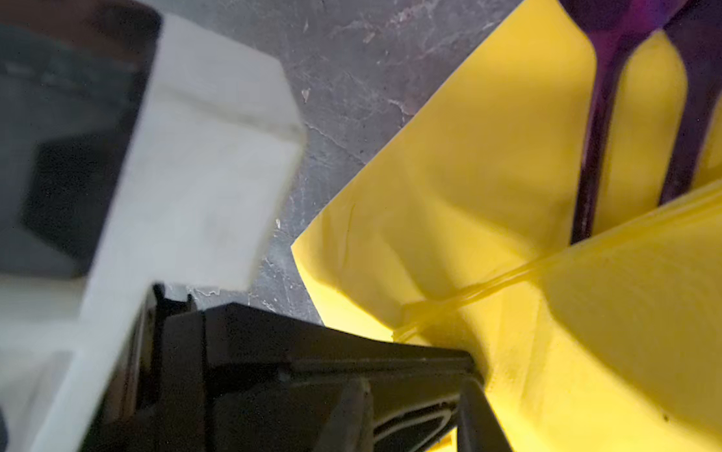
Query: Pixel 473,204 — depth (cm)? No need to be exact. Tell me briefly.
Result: The distance from the camera to pixel 473,204 is 12 cm.
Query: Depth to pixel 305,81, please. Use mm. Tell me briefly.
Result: From where the picture was taken, pixel 305,81 is about 167 mm away.
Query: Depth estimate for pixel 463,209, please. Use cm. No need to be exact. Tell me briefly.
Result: The distance between the lens and pixel 463,209 is 13 cm.
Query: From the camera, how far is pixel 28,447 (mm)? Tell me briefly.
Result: From where the picture was taken, pixel 28,447 is about 73 mm away.
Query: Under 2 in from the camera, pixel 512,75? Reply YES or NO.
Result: NO
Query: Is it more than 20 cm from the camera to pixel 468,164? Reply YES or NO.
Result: NO
